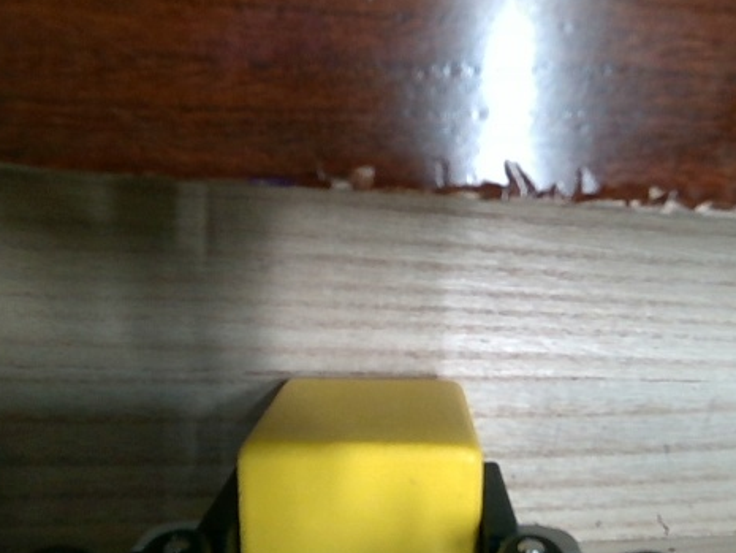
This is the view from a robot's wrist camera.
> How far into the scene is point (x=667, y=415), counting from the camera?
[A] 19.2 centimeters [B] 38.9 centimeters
[A] 19.2 centimeters
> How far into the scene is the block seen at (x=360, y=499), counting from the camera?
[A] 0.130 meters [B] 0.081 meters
[A] 0.130 meters
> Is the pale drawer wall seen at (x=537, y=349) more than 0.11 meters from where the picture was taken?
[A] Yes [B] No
[A] Yes
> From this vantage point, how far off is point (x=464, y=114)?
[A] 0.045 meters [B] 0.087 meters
[B] 0.087 meters
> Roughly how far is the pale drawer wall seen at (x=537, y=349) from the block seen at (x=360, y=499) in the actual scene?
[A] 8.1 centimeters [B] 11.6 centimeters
[A] 8.1 centimeters
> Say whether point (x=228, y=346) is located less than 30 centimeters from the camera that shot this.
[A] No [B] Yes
[B] Yes
